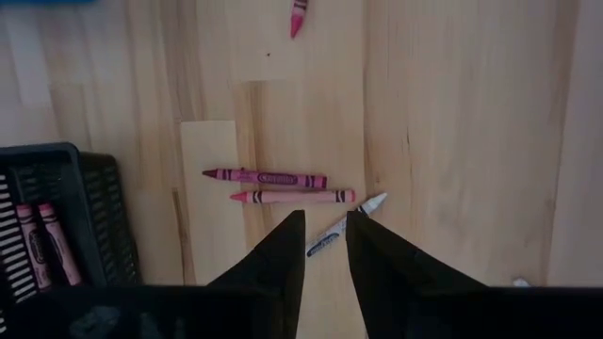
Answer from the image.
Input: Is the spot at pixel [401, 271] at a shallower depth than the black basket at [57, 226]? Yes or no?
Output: Yes
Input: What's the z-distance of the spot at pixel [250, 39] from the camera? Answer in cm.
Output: Roughly 21.0 cm.
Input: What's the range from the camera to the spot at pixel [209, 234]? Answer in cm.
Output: I'd say 23.9 cm.
